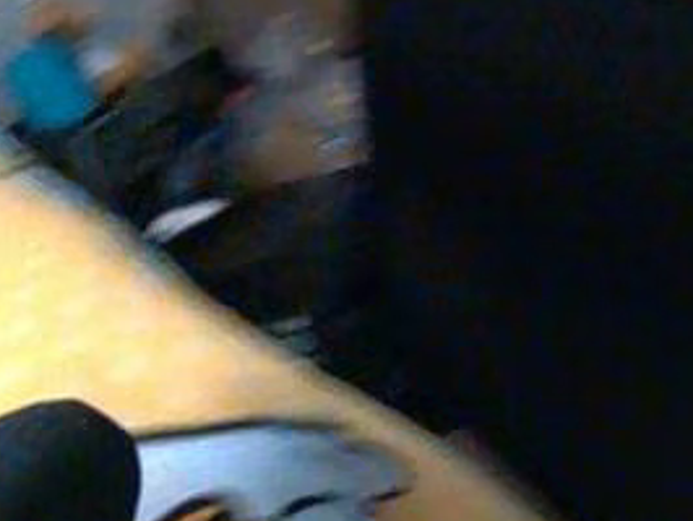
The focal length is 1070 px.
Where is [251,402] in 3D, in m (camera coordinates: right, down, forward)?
(-0.041, 0.062, 0.460)

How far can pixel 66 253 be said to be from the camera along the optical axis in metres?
0.52

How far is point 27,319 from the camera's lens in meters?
0.47

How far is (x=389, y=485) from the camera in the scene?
51.0cm

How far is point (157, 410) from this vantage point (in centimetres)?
43.7

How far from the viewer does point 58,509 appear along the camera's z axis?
0.08 m

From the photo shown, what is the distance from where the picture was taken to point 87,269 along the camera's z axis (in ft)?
1.67

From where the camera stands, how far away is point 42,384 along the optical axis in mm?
437

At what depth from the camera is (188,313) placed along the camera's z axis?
495 millimetres

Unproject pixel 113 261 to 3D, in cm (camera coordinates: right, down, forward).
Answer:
(-11.3, 0.2, 52.5)

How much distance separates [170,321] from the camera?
1.587ft
